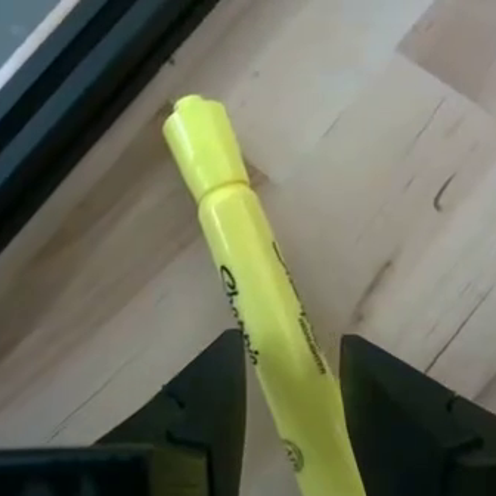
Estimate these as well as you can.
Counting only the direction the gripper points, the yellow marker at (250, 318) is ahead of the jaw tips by 0.010 m.
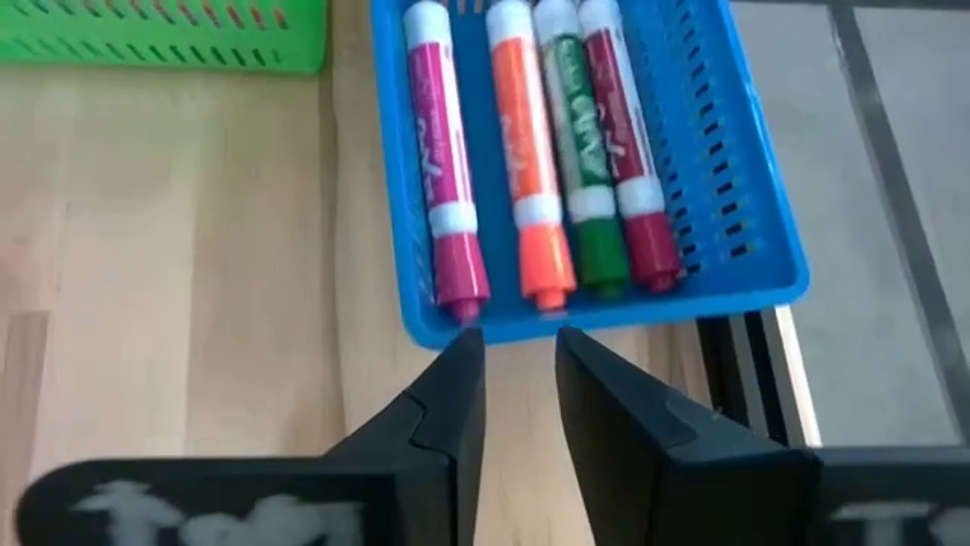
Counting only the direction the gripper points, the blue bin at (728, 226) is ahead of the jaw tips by 0.060 m.
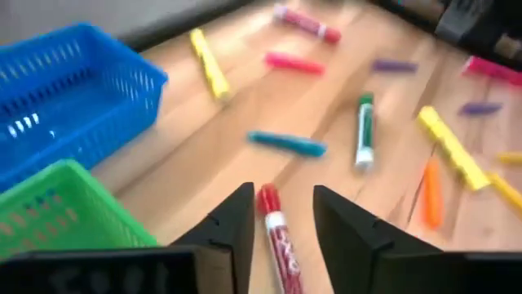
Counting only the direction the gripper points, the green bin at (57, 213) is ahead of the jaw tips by 0.056 m.
